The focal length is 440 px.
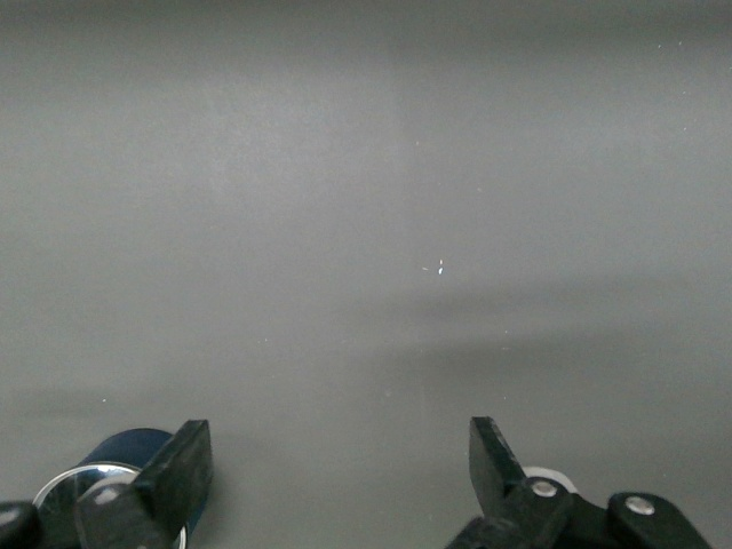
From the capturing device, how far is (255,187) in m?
0.510

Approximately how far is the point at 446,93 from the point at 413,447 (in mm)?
432

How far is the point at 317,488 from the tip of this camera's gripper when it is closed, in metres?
0.468

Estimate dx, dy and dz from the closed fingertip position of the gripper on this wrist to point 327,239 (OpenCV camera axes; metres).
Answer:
(-0.039, -0.109, 0.357)

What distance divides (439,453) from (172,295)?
15.30 inches

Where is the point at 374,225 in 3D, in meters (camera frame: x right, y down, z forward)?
(0.006, -0.062, 0.519)

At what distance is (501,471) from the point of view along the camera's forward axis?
0.115 m

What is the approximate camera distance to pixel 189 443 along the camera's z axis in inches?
5.25

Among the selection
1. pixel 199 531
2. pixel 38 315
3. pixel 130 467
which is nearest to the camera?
pixel 130 467

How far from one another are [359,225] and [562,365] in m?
0.306

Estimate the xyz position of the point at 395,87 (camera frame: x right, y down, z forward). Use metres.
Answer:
(0.028, -0.214, 0.492)

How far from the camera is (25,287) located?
1.727 ft

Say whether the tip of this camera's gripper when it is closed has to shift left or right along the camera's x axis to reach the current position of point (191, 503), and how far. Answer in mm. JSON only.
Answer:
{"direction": "left", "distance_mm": 43}

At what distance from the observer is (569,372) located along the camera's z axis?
1.813 ft

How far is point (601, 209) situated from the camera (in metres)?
0.518

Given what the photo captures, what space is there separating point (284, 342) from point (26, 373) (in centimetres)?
32.3

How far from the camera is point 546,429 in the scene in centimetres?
56.6

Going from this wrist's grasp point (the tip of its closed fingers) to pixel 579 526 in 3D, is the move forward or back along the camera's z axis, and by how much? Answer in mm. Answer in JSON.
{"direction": "back", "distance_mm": 65}

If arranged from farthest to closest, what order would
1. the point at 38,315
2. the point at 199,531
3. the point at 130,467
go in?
the point at 199,531
the point at 38,315
the point at 130,467

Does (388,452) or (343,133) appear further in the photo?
(388,452)

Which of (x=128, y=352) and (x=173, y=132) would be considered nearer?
(x=173, y=132)

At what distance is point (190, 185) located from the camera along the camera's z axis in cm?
50.9

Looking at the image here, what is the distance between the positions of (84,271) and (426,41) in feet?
1.563

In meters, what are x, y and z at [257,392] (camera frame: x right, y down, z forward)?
(-0.140, 0.142, 0.553)

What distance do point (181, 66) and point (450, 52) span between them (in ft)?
0.976

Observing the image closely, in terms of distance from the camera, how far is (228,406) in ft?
1.823
